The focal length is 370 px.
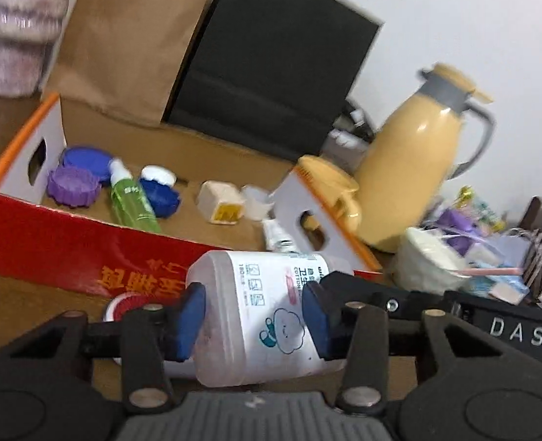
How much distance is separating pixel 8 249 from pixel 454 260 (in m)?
0.551

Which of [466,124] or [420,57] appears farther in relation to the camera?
[466,124]

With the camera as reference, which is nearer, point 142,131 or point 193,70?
point 142,131

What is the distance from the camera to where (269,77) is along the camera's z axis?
1.696 feet

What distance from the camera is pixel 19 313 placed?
7.56 inches

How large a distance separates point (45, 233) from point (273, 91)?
417mm

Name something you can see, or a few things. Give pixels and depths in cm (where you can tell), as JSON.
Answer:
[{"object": "beige cube", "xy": [222, 203], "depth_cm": 39.5}, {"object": "green spray bottle", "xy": [131, 199], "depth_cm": 30.8}, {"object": "red cardboard box", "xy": [63, 247], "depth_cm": 20.5}, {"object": "yellow jug", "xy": [414, 159], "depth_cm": 51.1}, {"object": "clear plastic cotton-swab jar", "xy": [258, 316]}]

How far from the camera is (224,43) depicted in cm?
47.5

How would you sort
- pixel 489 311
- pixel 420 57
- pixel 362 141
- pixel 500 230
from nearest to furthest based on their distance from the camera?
pixel 489 311 < pixel 362 141 < pixel 420 57 < pixel 500 230

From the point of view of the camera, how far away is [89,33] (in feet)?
1.492

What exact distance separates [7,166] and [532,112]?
115.9cm

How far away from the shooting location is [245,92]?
0.519m

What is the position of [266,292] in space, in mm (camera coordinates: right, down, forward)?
(-2, 29, 143)

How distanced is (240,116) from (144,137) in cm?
17.7

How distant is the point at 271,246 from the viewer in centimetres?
39.0

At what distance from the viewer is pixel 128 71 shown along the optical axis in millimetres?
484

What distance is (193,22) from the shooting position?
481 millimetres

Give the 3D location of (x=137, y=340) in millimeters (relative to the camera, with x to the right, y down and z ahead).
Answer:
(-32, 29, 81)
